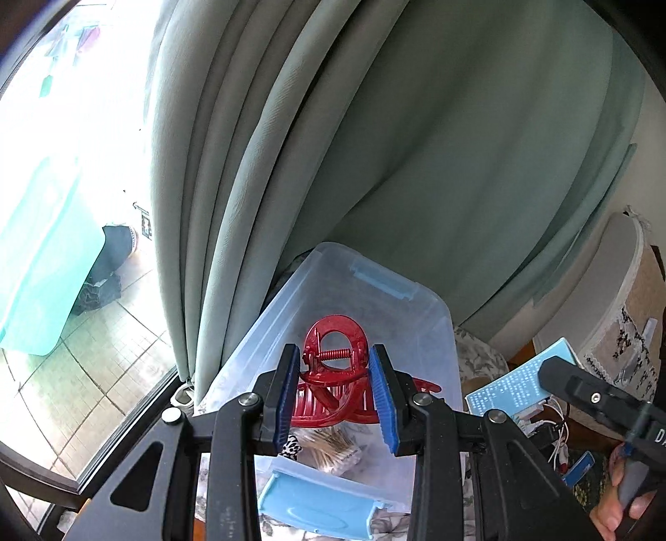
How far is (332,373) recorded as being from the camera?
115 millimetres

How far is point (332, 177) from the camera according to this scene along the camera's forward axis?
445 millimetres

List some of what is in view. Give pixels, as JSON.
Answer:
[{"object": "open clear plastic storage bin", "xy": [448, 366]}]

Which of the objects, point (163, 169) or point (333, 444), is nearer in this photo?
point (163, 169)

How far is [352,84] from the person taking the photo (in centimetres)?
19.0

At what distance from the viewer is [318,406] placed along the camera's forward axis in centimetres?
11.7

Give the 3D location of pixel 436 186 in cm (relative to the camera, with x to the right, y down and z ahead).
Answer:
(19.9, -18.8, 43.2)

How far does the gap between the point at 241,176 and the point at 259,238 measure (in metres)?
0.078

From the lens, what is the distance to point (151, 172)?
0.197 meters

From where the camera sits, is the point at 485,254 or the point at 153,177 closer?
the point at 153,177

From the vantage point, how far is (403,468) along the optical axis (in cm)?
28.6

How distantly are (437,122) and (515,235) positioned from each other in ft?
0.917

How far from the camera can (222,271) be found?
267mm

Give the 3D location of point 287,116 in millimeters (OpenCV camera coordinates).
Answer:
(-38, -144, 181)

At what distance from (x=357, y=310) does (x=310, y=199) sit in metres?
0.228

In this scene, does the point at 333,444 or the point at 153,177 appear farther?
the point at 333,444

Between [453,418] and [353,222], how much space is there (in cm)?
50.4

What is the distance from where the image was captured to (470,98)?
12.36 inches
